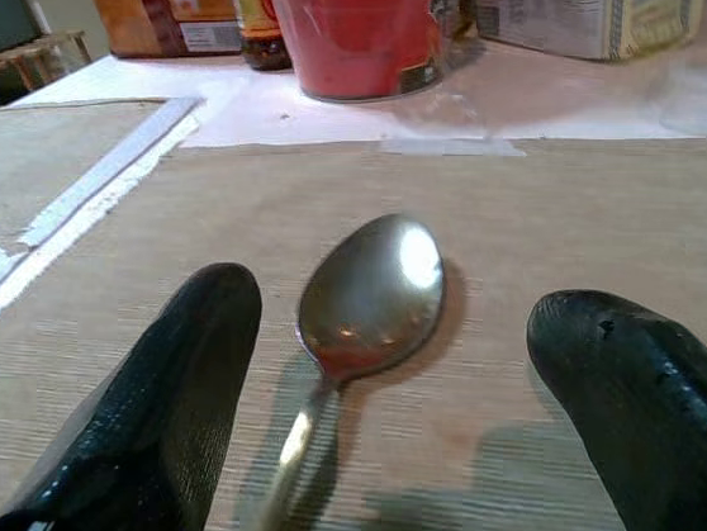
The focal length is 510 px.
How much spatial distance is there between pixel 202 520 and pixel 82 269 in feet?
0.520

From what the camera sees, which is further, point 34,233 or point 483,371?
point 34,233

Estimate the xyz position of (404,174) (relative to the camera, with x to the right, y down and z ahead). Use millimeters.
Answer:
(24, -42, 235)

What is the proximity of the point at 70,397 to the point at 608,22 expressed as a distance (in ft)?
1.141

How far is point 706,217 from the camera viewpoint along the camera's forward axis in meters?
0.178

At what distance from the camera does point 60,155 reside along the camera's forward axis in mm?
311

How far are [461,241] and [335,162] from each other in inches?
3.76

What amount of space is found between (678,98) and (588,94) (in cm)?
4.5

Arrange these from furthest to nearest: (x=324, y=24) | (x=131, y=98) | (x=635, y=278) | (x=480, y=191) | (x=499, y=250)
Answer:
(x=131, y=98) > (x=324, y=24) > (x=480, y=191) > (x=499, y=250) > (x=635, y=278)

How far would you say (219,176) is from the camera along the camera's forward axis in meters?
0.258

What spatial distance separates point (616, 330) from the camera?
0.254 ft

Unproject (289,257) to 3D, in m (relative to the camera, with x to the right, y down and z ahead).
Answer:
(-0.024, -0.003, 0.191)

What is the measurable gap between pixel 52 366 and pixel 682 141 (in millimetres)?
267

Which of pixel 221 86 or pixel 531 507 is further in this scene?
pixel 221 86

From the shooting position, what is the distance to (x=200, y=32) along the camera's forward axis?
0.469 m

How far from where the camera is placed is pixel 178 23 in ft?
1.546

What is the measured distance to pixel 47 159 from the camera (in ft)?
1.014

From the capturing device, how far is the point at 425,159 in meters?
0.245

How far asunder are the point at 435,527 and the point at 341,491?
0.073 feet

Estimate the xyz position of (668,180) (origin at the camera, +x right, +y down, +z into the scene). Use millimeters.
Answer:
(126, -34, 201)

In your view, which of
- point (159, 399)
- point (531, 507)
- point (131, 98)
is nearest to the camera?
point (159, 399)

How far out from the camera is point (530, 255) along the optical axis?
172 millimetres

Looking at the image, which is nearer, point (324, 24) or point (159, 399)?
point (159, 399)
